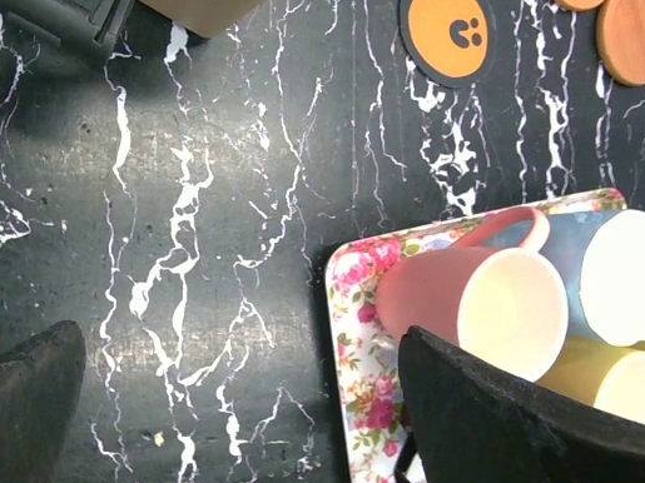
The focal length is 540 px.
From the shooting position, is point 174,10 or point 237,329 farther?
point 237,329

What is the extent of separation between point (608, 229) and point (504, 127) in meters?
0.143

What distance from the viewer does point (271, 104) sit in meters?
0.363

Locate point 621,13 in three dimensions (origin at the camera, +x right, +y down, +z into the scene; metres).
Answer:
(0.250, -0.193, 0.501)

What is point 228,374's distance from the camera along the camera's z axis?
0.359 m

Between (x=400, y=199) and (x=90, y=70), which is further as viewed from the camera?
(x=400, y=199)

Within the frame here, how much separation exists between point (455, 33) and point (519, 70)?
6.8cm

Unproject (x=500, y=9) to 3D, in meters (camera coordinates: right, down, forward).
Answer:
(0.136, -0.180, 0.450)

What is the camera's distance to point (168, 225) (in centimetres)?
33.5

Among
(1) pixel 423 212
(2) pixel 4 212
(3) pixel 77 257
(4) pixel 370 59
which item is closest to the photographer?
(2) pixel 4 212

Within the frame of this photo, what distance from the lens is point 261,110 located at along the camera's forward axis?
360mm

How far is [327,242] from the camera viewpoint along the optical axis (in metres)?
0.389

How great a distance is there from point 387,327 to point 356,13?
22.2 centimetres

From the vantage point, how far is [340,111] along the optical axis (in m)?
0.388

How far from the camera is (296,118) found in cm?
37.3

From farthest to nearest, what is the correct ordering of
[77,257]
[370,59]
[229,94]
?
[370,59] → [229,94] → [77,257]

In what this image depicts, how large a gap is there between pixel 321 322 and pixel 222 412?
0.094 m

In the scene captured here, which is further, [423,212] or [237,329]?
[423,212]

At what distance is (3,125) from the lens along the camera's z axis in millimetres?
287

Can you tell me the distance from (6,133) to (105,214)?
0.071m

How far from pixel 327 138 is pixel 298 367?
0.162 meters

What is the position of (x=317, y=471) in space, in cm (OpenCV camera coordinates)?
(-0.4, 17.0, 39.7)

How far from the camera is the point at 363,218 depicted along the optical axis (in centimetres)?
40.2
